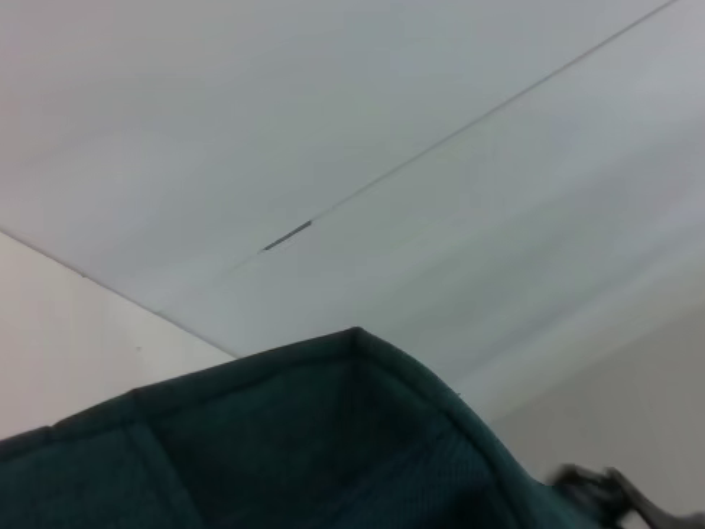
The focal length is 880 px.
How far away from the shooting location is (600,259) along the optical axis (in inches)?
43.68

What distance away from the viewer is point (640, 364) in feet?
5.334

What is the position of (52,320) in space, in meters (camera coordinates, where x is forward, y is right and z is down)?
(0.553, -0.185, 0.035)

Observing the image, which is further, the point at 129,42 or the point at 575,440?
the point at 575,440

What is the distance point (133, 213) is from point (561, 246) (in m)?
0.566

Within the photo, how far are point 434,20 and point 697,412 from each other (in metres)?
1.263

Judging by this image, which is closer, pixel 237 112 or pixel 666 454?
pixel 237 112

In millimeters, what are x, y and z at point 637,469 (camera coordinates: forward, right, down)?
(1591, 520, 373)

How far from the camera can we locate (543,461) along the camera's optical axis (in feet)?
5.314

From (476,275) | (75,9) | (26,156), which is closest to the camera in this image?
(75,9)

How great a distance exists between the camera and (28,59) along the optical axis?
17.37 inches

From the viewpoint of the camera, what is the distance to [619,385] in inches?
63.98

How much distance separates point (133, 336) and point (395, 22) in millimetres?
298

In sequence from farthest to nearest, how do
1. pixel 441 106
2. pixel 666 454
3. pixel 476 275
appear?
1. pixel 666 454
2. pixel 476 275
3. pixel 441 106

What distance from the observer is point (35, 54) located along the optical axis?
0.439 meters

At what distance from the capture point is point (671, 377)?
161.3 cm

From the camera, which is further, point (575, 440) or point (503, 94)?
point (575, 440)

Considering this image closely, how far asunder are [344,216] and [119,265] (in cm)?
18.3

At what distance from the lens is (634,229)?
106.8 centimetres

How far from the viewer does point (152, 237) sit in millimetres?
618

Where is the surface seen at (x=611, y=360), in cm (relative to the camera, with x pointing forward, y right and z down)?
(163.6, 48.6, 18.0)

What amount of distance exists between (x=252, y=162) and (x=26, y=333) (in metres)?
0.180

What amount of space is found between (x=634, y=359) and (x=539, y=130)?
1.008m
